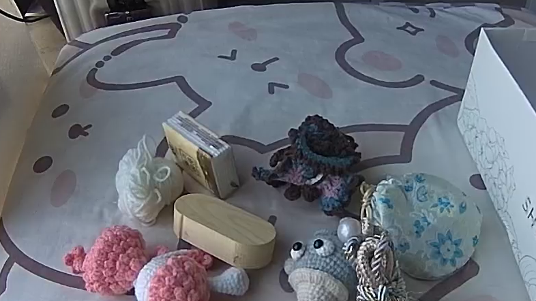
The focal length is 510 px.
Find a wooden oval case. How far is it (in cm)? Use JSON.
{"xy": [225, 227], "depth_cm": 39.8}
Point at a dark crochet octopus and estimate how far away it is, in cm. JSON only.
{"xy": [314, 164], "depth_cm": 40.5}
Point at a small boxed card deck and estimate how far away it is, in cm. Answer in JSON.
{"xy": [200, 154], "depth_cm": 43.2}
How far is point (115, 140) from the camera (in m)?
0.53
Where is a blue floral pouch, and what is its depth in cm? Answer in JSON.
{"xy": [427, 224], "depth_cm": 39.1}
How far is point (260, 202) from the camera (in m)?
0.45
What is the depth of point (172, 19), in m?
0.66
